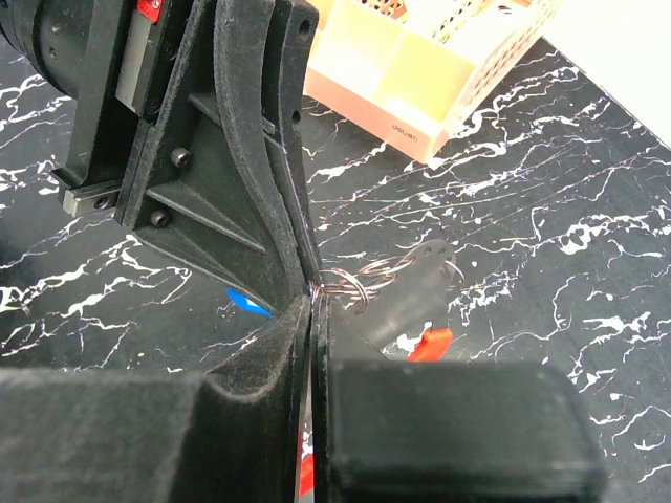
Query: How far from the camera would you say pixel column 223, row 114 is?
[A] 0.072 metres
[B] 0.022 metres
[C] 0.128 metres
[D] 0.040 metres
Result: [C] 0.128 metres
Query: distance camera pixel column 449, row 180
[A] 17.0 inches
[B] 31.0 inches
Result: [A] 17.0 inches
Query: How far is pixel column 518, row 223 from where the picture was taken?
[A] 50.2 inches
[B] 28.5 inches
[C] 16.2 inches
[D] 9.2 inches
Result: [C] 16.2 inches
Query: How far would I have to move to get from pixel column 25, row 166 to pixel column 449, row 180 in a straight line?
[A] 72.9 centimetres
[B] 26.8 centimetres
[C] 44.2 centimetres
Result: [C] 44.2 centimetres
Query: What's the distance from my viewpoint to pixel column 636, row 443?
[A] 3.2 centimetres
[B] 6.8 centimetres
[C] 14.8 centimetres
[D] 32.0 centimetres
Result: [D] 32.0 centimetres
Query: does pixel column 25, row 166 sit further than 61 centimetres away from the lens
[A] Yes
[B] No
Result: [B] No
